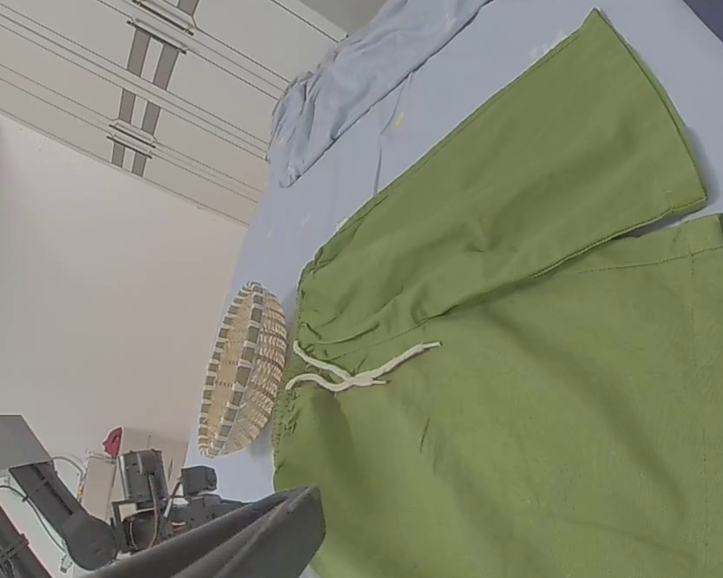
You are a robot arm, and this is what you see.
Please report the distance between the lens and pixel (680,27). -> Approximately 24.5 cm.
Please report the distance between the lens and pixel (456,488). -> Approximately 29.4 cm.
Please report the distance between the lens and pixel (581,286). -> Approximately 23.8 cm.
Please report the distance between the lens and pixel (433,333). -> Approximately 36.3 cm.
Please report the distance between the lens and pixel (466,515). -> Approximately 27.6 cm.
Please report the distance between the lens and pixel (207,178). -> Approximately 229.6 cm.
